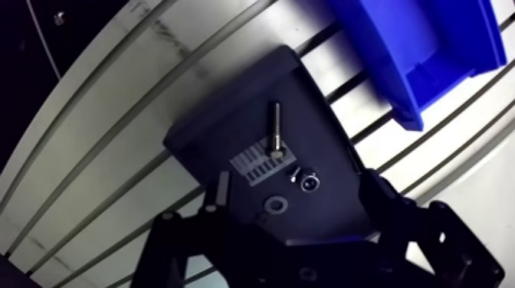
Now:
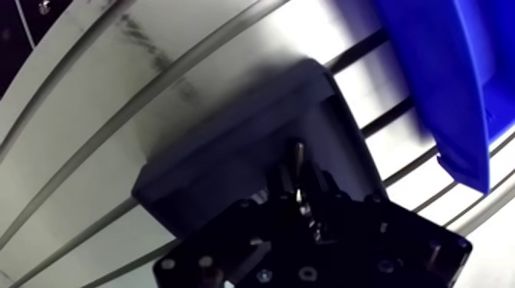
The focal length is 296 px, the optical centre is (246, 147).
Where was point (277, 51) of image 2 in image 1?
[263, 41]
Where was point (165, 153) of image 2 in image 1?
[187, 115]
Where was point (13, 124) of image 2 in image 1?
[66, 102]
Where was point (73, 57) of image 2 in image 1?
[119, 50]
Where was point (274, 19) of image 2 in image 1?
[260, 19]
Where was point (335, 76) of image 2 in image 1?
[304, 57]
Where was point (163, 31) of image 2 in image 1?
[185, 31]
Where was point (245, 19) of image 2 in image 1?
[240, 20]
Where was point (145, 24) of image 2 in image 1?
[172, 27]
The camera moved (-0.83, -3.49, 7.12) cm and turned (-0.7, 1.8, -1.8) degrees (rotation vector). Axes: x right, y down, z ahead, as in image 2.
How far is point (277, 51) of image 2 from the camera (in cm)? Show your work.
Same point in image 1: (263, 41)
Lens distortion: too large to triangulate
Estimated depth ≈ 15.4 cm
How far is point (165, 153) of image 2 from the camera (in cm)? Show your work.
Same point in image 1: (187, 115)
Lens distortion: small
Without the rotation = (187, 115) rotated by (0.7, -1.8, 1.8) degrees = (178, 109)
Disparity in y = 109 − 153 = -44 px
Pixels from centre = 109 − 147 = -38 px
Depth = (focal length × move down − pixels from centre × move ahead) ÷ disparity = (296 × (-3.49) − (-38) × 7.12) ÷ (-44) = (-1033.04 − (-270.56)) ÷ (-44) = -762.48 ÷ (-44) = 17.3 cm
